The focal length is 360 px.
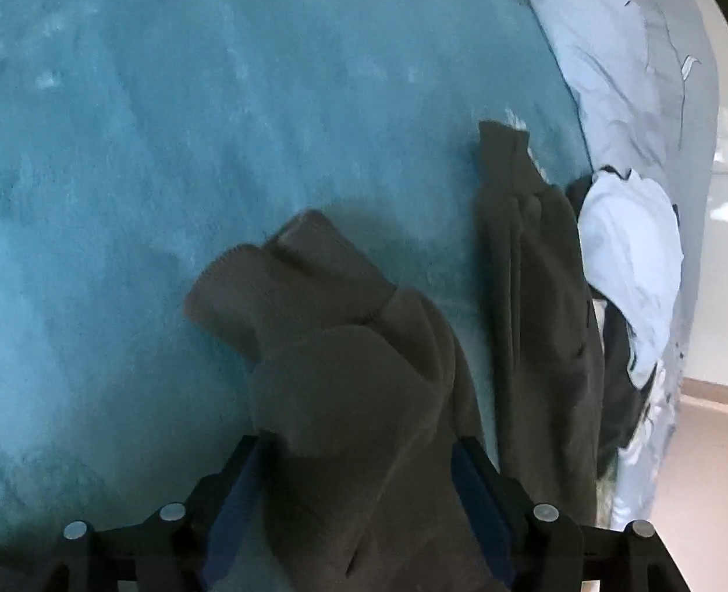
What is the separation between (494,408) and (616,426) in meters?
0.216

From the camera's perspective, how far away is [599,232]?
10.86 inches

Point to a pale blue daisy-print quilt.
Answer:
(635, 53)

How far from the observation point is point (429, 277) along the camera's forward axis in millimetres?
201

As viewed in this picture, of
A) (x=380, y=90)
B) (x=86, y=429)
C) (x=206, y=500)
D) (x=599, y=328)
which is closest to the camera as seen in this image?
(x=206, y=500)

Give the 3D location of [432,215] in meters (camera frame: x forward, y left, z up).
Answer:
(0.202, -0.040, 0.047)

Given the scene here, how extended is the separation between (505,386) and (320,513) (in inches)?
6.15

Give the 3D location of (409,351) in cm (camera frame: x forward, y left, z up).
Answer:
(13.9, -1.8, -2.2)

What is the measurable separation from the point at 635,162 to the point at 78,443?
2.124 ft

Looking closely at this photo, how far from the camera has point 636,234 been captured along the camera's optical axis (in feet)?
0.962

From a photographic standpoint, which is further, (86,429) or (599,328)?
(599,328)

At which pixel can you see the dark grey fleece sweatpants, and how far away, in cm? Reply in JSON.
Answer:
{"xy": [361, 403], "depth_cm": 12.2}

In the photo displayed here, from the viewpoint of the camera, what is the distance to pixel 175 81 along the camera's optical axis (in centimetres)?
11.8

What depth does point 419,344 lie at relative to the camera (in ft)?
0.458

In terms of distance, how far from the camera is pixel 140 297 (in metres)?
0.115

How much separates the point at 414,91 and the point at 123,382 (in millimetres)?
217

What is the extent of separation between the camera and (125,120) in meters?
0.107

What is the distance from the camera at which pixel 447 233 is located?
20.9cm

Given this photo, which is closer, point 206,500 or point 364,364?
point 206,500
